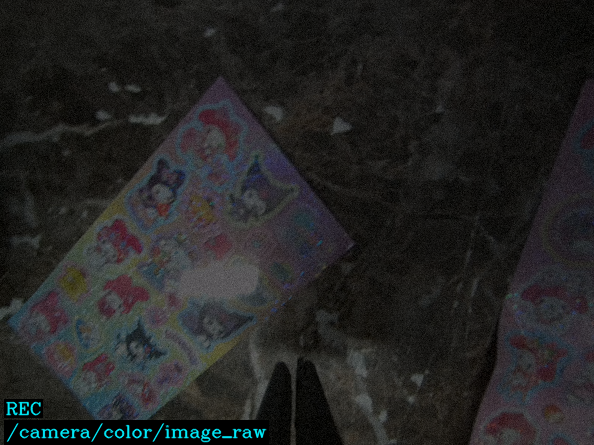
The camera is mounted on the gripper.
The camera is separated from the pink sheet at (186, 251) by 0.12m.
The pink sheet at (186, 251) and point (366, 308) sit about 0.09m from each other.
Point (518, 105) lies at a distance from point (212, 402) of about 0.19m.
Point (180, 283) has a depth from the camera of 0.12m.
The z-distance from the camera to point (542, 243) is 0.10m.
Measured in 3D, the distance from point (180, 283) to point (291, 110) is 0.09m.
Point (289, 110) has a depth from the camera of 0.11m.
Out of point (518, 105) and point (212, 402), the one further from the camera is point (212, 402).
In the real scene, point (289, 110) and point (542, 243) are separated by 0.12m, point to point.
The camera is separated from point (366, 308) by 0.11m.
